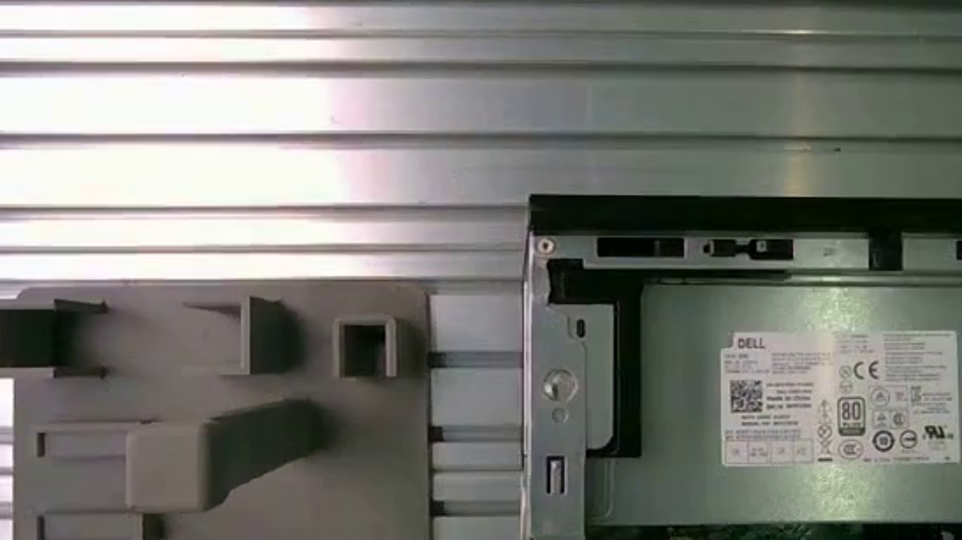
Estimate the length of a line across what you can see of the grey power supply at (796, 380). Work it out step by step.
True size ≈ 7.7 cm
Edge pixels: (795, 278), (798, 521)
Apparent size = √((798 - 795)² + (521 - 278)²) = 243 px
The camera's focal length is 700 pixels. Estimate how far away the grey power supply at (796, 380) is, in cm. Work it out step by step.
Distance from the camera = focal length · true size / apparent size = 700 · 7.7 / 243 = 22.2 cm
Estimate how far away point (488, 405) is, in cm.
37.6
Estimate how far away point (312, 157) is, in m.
0.378
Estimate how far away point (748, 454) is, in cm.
22.0
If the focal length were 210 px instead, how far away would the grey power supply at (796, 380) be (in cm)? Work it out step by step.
Distance from the camera = focal length · true size / apparent size = 210 · 7.7 / 243 = 6.7 cm
